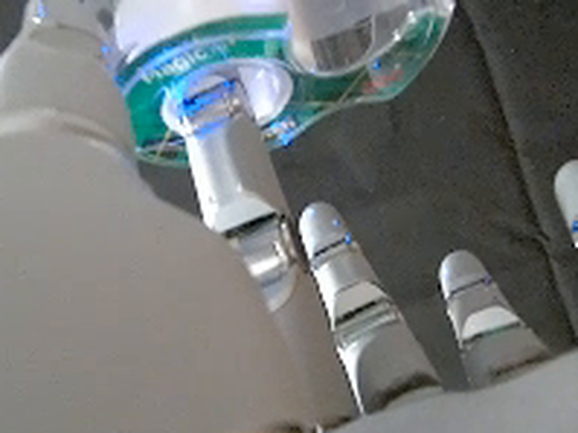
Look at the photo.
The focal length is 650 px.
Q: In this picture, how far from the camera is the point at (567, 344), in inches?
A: Approx. 19.3 in
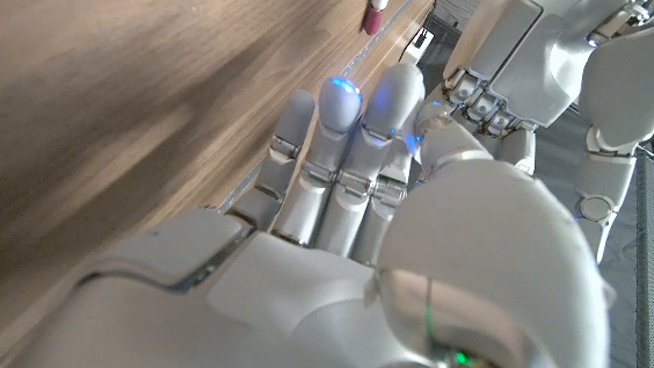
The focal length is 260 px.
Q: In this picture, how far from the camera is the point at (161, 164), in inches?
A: Approx. 5.7 in
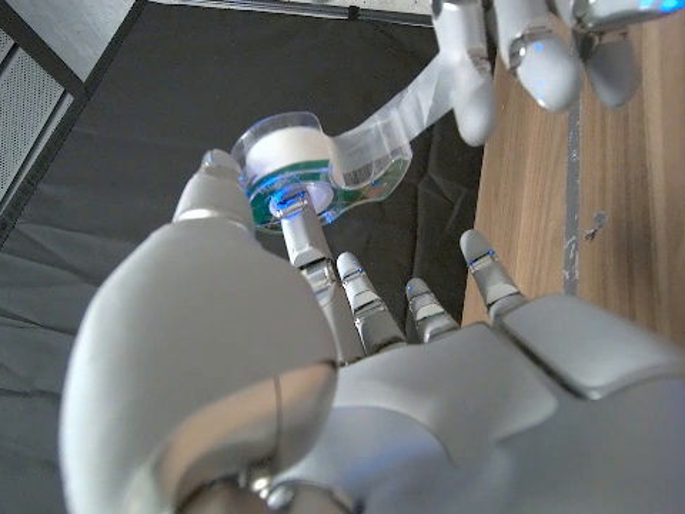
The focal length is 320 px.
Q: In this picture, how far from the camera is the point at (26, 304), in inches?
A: Approx. 21.5 in
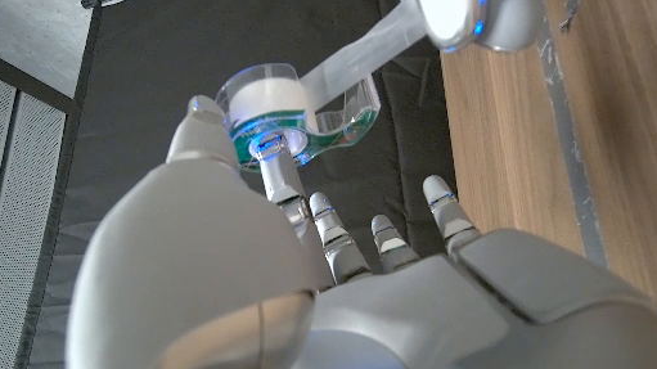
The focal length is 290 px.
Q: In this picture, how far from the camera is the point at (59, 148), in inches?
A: Approx. 46.6 in
